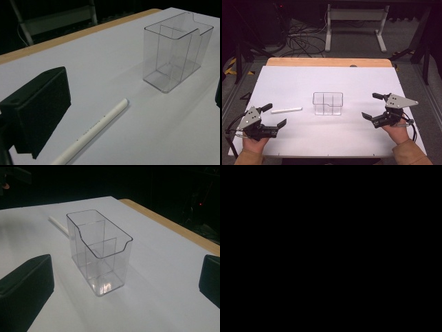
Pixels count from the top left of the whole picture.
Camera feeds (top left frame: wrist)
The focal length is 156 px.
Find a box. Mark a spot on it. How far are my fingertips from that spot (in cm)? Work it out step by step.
Where the fingertips would meet: pixel (138, 72), depth ≈ 10.8 cm
Box: pixel (176, 53), depth ≈ 22.7 cm
Ahead = object depth - fingertip depth = 22.7 - 10.8 = 11.9 cm
Right of the fingertips ≈ 6.1 cm
Down from the fingertips ≈ -3.4 cm
Total distance = √(ahead² + right² + down²) = √(11.9² + 6.1² + (-3.4)²) = 13.8 cm
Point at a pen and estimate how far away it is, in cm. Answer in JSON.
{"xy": [90, 133], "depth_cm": 20.5}
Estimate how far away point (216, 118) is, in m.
0.232
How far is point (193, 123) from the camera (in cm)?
22.8
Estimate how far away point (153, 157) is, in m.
0.190
